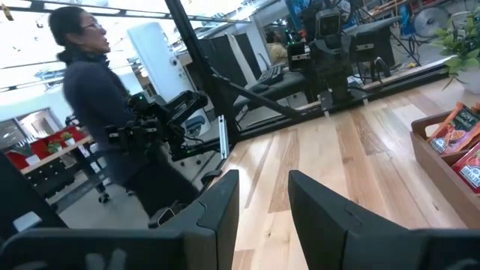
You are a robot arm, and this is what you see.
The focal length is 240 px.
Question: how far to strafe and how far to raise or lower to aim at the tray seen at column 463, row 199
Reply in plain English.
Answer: 21.2 cm right and 8.8 cm down in the end effector's frame.

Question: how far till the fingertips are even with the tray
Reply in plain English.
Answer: It's 10.9 cm.

